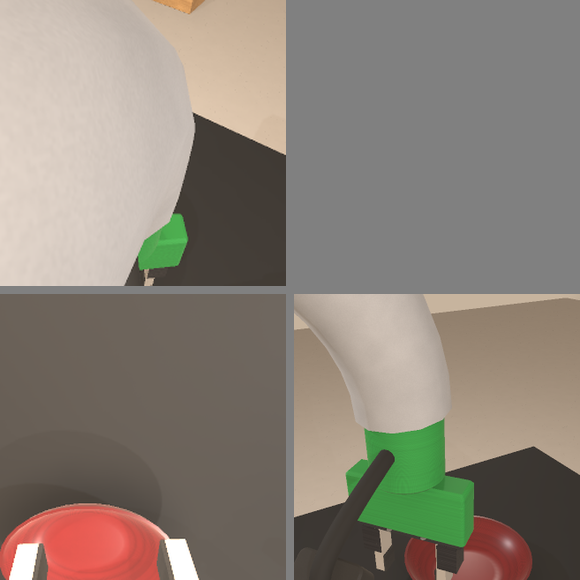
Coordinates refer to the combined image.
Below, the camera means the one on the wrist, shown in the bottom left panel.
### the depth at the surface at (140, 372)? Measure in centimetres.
About 20 centimetres.

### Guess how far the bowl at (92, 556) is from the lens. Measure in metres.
About 0.28 metres.

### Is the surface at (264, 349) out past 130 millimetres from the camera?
Yes.

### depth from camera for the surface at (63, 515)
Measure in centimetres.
About 25 centimetres.

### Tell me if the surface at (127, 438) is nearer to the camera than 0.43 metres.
Yes.

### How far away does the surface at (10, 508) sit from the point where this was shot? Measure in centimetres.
About 24 centimetres.

